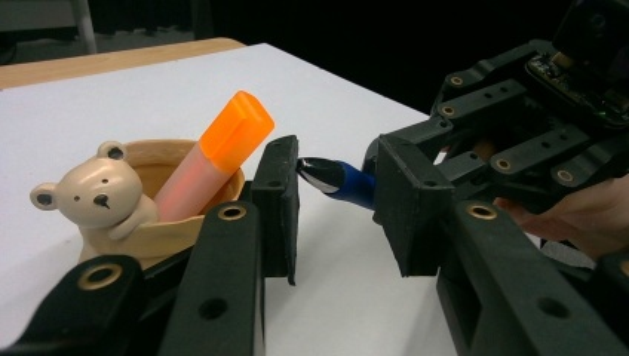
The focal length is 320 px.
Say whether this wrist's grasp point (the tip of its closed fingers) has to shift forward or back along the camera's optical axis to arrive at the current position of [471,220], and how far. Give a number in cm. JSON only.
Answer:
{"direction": "back", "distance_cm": 4.0}

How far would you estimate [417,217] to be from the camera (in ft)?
0.260

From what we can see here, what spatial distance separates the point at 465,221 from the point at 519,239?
1.1 cm

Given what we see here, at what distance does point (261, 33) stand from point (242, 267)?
1.282 meters

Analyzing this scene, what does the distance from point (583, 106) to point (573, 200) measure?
0.044 meters

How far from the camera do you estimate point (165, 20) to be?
2233 mm

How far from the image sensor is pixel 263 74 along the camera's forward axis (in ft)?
1.593

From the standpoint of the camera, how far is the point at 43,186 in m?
0.116

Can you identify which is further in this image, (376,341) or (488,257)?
(376,341)

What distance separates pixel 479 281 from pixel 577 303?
0.047 ft

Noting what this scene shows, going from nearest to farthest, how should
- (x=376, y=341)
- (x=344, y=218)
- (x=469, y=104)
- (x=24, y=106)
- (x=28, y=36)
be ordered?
(x=469, y=104)
(x=376, y=341)
(x=344, y=218)
(x=24, y=106)
(x=28, y=36)

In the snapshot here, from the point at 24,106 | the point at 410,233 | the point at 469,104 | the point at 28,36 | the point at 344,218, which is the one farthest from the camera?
the point at 28,36

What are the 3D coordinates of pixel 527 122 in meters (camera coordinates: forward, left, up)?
(0.152, -0.101, 0.027)

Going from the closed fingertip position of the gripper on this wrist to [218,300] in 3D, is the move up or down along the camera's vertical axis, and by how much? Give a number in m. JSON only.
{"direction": "down", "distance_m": 0.018}

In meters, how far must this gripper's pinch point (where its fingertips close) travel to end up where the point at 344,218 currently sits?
0.172

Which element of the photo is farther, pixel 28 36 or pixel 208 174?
pixel 28 36

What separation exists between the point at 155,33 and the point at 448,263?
2627 mm

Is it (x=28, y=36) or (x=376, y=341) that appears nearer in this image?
(x=376, y=341)

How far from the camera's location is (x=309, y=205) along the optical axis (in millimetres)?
283

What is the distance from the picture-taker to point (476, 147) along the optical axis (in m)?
0.161

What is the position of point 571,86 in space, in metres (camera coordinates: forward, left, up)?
(0.140, -0.113, 0.040)

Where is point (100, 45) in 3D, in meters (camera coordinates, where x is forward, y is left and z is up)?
(1.899, 1.273, 0.791)

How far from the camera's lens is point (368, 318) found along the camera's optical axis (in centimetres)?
21.1

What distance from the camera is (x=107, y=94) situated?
35.0 cm

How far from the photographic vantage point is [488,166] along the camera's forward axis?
12.1cm

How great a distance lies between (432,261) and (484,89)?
100mm

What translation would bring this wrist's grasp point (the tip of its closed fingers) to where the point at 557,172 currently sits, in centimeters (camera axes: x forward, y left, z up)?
(0.7, -8.1, 0.4)
